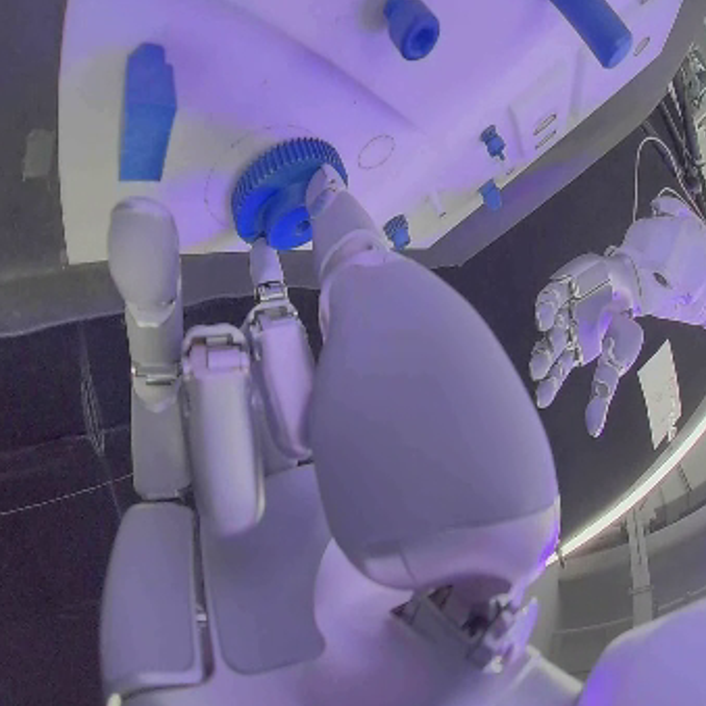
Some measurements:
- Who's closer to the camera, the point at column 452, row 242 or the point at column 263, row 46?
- The point at column 263, row 46.
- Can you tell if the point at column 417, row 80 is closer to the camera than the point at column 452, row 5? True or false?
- False.
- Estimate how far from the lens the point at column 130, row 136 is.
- 4.3 cm.
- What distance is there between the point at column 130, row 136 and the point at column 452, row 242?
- 46.8 cm.
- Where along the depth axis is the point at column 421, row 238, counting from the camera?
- 32.8 cm.
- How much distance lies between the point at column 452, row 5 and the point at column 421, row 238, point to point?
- 27.5 cm.
